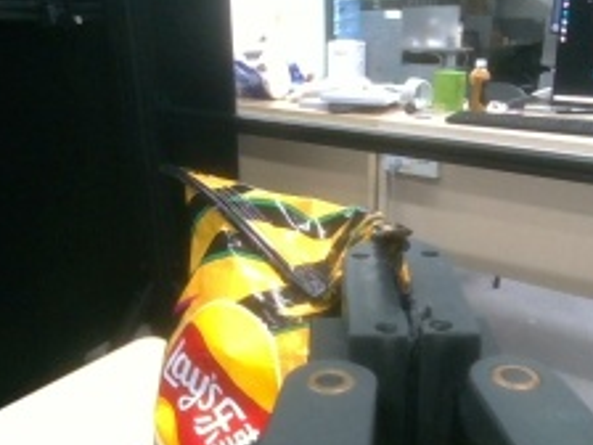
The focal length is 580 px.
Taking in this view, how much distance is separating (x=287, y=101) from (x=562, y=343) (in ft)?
4.05

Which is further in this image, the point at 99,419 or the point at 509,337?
the point at 509,337

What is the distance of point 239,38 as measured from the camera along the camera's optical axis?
227.3 centimetres

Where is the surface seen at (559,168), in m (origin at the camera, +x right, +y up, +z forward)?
(0.454, 0.093, 0.964)

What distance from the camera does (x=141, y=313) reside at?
165.6 cm

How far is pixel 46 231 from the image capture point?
1441 millimetres

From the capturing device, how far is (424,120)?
162.0 centimetres

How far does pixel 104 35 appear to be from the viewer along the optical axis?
4.847 feet

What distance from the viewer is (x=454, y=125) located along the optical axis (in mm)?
1534

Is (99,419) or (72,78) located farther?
(72,78)

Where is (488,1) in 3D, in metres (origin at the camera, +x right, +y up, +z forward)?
(1.518, 1.739, 4.510)

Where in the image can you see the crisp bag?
(228, 356)

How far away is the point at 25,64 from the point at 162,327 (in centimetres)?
77.0

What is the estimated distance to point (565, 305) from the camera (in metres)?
2.11

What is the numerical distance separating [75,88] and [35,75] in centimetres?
9.9

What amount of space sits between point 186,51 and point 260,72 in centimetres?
61.5

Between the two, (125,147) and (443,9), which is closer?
(125,147)

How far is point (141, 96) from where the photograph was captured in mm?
1479
